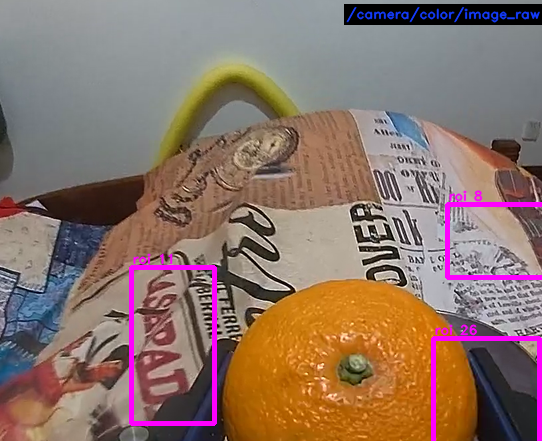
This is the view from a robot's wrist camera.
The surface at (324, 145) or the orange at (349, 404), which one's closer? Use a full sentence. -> Of the orange at (349, 404) and the surface at (324, 145), the one in front from the camera's view is the orange at (349, 404).
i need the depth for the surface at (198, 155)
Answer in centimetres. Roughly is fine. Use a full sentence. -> Relative to the camera, the surface at (198, 155) sits at a depth of 68 centimeters.
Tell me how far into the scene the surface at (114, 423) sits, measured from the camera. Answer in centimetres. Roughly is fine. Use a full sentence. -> As far as I can tell, the surface at (114, 423) is 25 centimeters from the camera.
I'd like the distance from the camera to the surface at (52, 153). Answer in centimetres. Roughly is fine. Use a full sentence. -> In this image, the depth of the surface at (52, 153) is roughly 140 centimeters.
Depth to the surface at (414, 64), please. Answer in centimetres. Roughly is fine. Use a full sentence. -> The depth of the surface at (414, 64) is 135 centimeters.
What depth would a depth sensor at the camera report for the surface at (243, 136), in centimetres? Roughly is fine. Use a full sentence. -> Looking through the camera, the surface at (243, 136) is about 63 centimeters away.
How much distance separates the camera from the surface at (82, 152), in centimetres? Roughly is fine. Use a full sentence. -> The range from the camera to the surface at (82, 152) is 141 centimeters.
